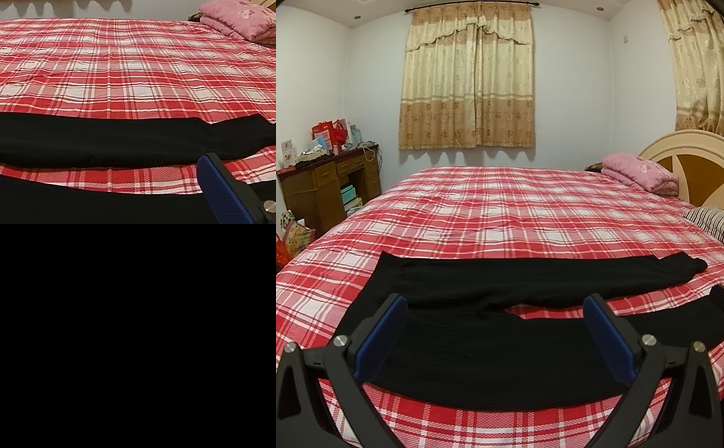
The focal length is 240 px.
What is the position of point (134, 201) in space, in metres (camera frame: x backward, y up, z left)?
(-0.293, -0.115, 0.002)

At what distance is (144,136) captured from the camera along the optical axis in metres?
0.41

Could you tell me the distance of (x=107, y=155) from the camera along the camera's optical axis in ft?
1.14

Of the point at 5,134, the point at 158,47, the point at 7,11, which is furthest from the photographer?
the point at 7,11

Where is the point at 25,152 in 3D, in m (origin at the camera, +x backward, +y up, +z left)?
(-0.328, -0.065, 0.166)

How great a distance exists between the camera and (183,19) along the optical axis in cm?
229.4

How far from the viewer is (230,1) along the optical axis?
131.3 centimetres

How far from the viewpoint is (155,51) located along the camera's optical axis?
872 mm

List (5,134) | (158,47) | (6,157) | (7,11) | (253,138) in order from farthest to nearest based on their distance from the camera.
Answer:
(7,11)
(158,47)
(253,138)
(5,134)
(6,157)

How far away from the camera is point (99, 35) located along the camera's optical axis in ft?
3.46

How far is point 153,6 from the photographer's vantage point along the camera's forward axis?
2.21 metres

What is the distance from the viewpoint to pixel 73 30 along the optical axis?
109.4 centimetres

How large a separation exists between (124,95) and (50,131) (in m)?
0.22

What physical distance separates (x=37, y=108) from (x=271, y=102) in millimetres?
594

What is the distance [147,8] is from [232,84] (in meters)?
1.83

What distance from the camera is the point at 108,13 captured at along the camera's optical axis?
220.5cm

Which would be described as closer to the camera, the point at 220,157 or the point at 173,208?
the point at 173,208

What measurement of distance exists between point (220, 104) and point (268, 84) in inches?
10.66

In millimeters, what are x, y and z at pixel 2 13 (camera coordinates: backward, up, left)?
(-2032, 1021, 1399)

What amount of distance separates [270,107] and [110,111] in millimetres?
421

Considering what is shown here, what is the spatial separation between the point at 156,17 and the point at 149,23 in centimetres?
99.5

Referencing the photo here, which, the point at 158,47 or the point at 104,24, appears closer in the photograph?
the point at 158,47

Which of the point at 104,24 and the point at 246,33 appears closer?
the point at 246,33
